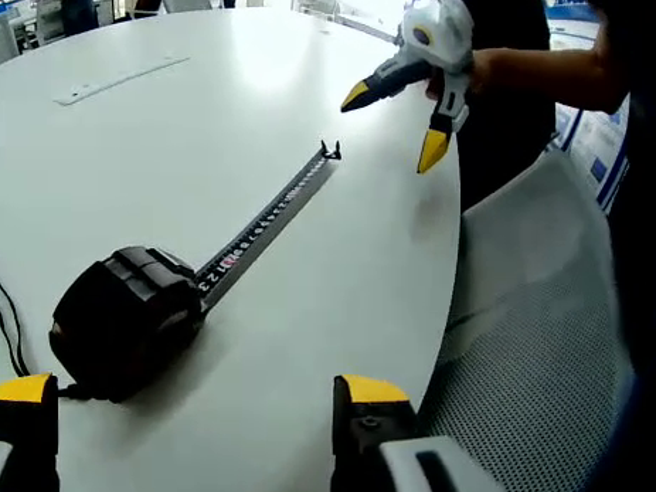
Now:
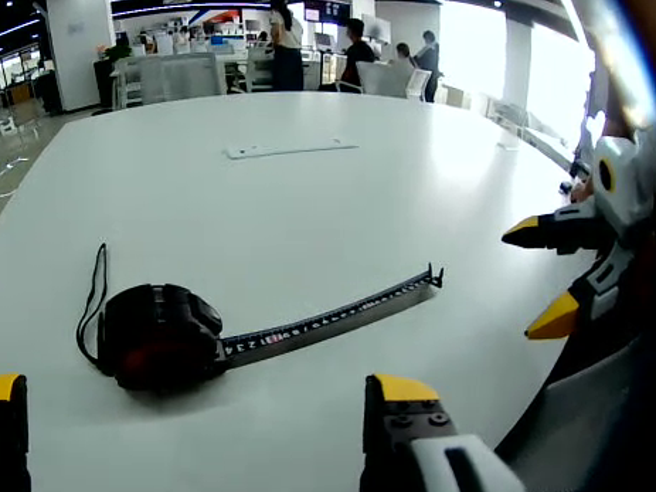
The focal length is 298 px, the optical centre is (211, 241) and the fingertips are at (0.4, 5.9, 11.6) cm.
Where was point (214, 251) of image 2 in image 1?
[102, 204]
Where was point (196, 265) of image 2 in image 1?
[97, 228]
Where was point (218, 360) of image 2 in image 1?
[203, 310]
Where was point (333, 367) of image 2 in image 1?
[293, 271]
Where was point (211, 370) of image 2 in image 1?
[197, 326]
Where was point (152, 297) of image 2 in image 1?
[113, 274]
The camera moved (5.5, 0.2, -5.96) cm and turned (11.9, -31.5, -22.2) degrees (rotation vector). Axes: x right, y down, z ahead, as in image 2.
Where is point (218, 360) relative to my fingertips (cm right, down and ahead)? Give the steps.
Same point in image 1: (203, 310)
Lens distortion: small
With the camera's turn undone = (203, 310) rotated by (-11.9, 31.5, 22.2) degrees = (337, 419)
Disparity in x = 337 − 218 = 119 px
Pixels from centre = 337 − 211 = 126 px
Depth = (focal length × move right − pixels from centre × move ahead) ÷ disparity = (298 × 5.5 − 126 × (-5.96)) ÷ 119 = (1639 − (-750.96)) ÷ 119 = 2389.96 ÷ 119 = 20.1 cm
Right of the camera ≈ 0.5 cm
Down from the camera ≈ 8.5 cm
Offset = (right, down, depth) − fingertips = (0.5, 8.5, 20.1) − (0.4, 5.9, 11.6) = (0.1, 2.6, 8.5) cm
Would the fingertips close on that exact spot? no
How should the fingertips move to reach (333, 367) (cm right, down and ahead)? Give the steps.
Same point in image 1: (293, 271)
Lens distortion: too large to triangulate
Estimated depth ≈ 21.4 cm
Right of the camera ≈ 10.0 cm
Down from the camera ≈ 10.4 cm
Offset = (right, down, depth) − fingertips = (10.0, 10.4, 21.4) − (0.4, 5.9, 11.6) = (9.6, 4.5, 9.8) cm
Would the fingertips close on that exact spot? no
